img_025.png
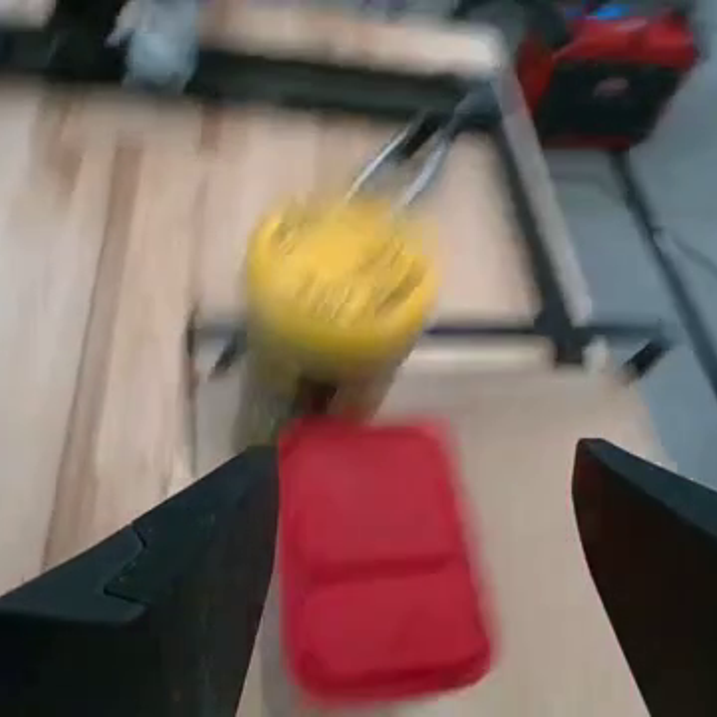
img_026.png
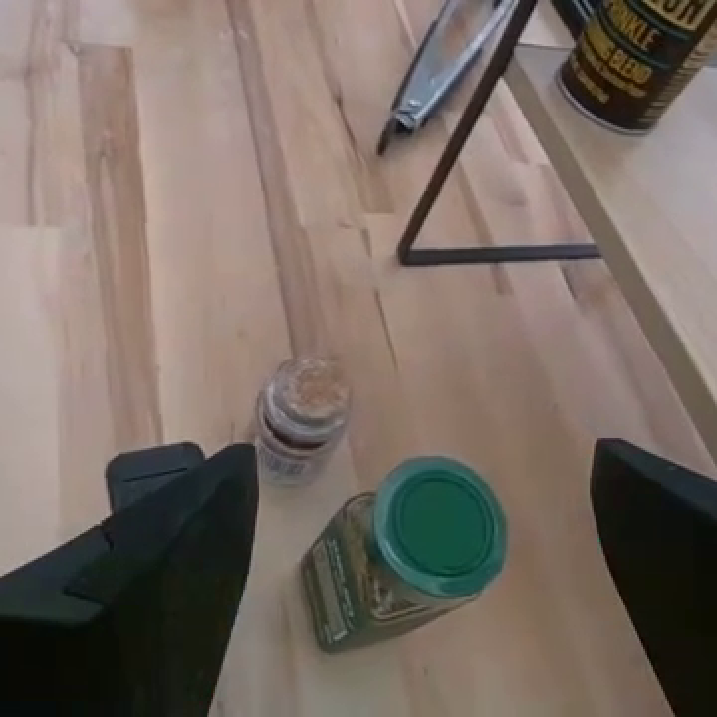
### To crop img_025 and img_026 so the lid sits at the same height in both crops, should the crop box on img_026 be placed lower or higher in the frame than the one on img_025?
Lower.

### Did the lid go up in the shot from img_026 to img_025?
Yes.

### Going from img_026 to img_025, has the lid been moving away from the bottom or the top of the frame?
The bottom.

